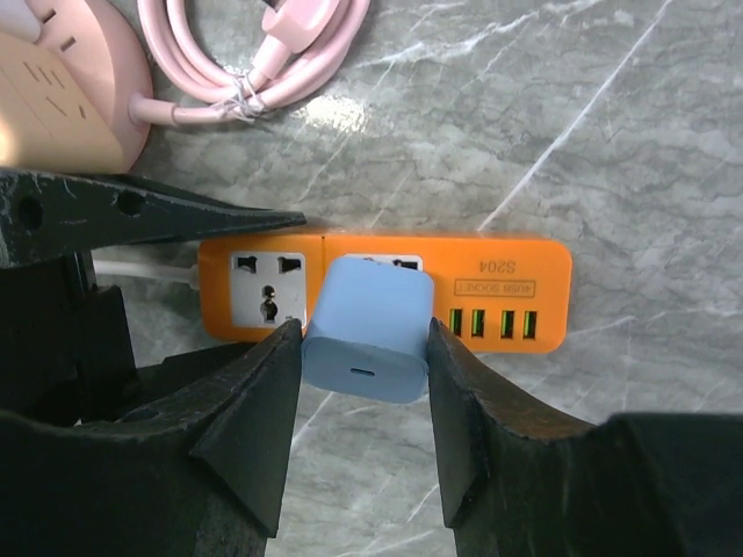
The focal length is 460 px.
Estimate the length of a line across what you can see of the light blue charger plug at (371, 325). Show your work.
True span ≈ 5.1 cm
Edges: (358, 395), (384, 263)
Span in pixels = √((384 - 358)² + (395 - 263)²) = 135 px
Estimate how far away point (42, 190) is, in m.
0.11
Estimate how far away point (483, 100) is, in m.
0.20
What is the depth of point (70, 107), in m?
0.17
